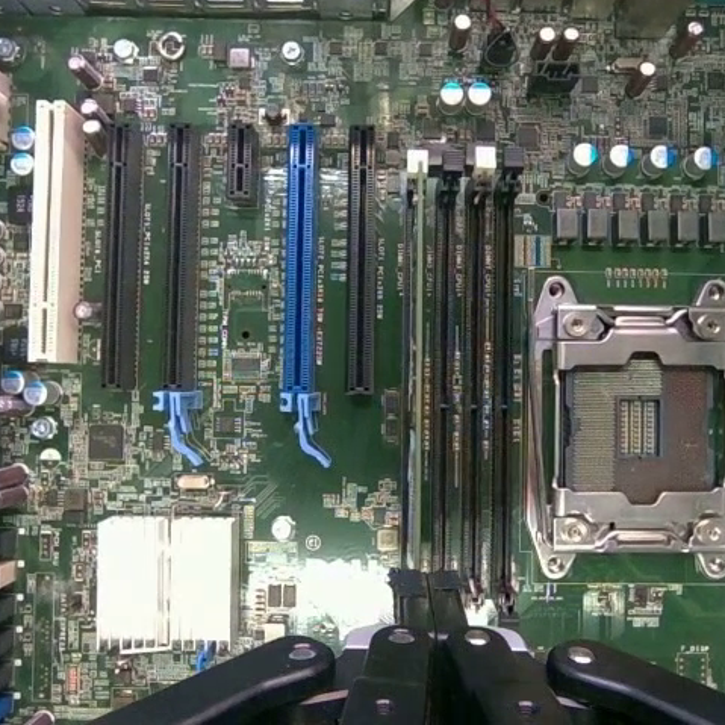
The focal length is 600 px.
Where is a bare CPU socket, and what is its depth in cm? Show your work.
Location: (637, 432)
Opposite edges: (646, 308), (646, 551)
Apparent span = 551 - 308 = 243 px
Physical span ≈ 8.2 cm
Distance = focal length · physical span / apparent span = 600 · 8.2 / 243 = 20.2 cm
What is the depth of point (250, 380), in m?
0.205
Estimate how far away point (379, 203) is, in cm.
20.7
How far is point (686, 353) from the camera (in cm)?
19.9
